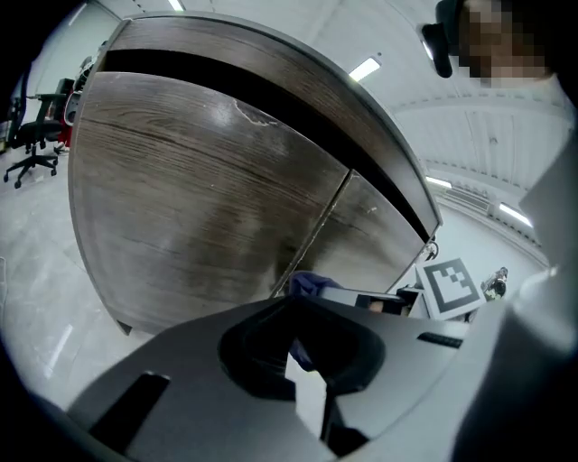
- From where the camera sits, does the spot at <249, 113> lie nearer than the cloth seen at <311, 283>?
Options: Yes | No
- Yes
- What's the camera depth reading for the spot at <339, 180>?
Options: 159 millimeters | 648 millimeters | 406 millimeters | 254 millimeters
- 159 millimeters
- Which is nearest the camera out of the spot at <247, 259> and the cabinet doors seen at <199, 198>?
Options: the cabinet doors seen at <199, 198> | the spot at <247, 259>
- the cabinet doors seen at <199, 198>
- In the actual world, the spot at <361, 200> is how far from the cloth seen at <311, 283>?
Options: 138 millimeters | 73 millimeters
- 138 millimeters
